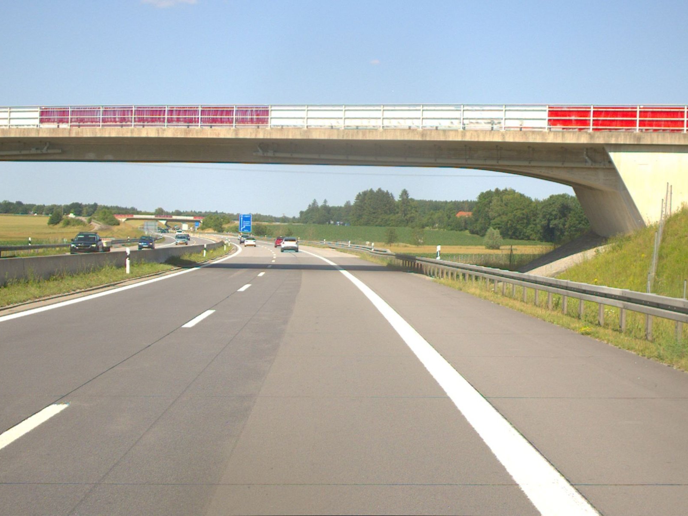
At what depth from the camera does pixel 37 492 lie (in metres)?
8.77

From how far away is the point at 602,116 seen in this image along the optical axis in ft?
194

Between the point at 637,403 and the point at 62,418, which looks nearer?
the point at 62,418

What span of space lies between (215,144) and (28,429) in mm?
60529

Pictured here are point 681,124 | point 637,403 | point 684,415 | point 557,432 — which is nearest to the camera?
point 557,432

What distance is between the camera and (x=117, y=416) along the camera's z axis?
12560mm

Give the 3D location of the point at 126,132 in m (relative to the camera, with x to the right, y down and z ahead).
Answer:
(-10.61, -6.06, 71.77)

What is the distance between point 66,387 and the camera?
1482 centimetres

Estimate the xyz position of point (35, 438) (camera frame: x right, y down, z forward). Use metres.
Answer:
(-2.32, 1.35, 11.11)

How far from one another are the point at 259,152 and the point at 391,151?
23.9 feet

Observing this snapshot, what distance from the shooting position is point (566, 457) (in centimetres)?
1035

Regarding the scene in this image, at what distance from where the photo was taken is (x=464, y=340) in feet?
72.8

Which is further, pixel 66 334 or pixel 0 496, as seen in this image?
pixel 66 334

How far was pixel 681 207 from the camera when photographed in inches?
2267

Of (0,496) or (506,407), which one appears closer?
(0,496)

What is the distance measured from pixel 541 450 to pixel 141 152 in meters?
64.7

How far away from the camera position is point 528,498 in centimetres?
870

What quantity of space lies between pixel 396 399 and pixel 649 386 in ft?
9.96

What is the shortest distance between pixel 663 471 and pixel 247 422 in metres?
3.96

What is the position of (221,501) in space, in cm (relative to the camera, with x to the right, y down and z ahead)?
(-72, 141, 860)

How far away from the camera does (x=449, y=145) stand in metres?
65.1

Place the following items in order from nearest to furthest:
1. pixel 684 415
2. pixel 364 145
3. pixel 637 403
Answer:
pixel 684 415 → pixel 637 403 → pixel 364 145

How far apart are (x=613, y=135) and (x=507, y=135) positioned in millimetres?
4701
